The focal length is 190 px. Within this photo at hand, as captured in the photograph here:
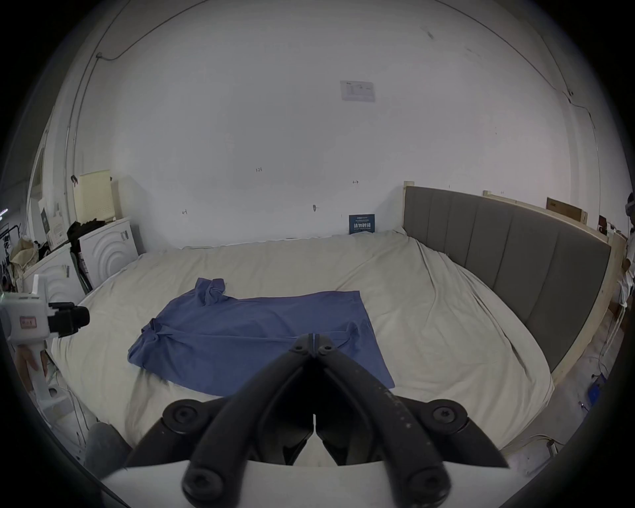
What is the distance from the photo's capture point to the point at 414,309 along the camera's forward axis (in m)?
0.451

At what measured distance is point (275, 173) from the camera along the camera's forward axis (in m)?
1.090

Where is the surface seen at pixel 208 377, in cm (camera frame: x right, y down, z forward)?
(-22.1, 24.8, 28.6)

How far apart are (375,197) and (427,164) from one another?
460 mm

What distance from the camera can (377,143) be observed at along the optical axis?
102.1 cm

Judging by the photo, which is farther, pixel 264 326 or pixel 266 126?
pixel 266 126

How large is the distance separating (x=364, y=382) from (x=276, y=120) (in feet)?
4.235

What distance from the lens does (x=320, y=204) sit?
1167 millimetres

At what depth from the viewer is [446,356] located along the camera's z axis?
0.304 meters

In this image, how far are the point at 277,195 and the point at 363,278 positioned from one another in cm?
80.4

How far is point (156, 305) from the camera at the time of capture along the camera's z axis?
508 mm

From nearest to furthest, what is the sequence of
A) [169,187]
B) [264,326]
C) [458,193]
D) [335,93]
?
[264,326] < [458,193] < [335,93] < [169,187]

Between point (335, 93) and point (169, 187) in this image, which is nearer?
point (335, 93)

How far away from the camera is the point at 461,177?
1074 millimetres

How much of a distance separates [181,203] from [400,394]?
1.586 metres

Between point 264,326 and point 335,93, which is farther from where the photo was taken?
point 335,93

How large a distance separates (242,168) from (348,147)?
0.683 m

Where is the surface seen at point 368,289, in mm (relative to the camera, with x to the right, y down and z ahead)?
(157, 108, 562)

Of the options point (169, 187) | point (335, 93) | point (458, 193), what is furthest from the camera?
point (169, 187)

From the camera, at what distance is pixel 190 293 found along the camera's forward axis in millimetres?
556

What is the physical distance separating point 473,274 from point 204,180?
1548 mm

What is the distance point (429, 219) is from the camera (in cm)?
78.7

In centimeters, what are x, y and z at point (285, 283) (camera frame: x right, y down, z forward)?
(-11.0, 10.1, 64.2)
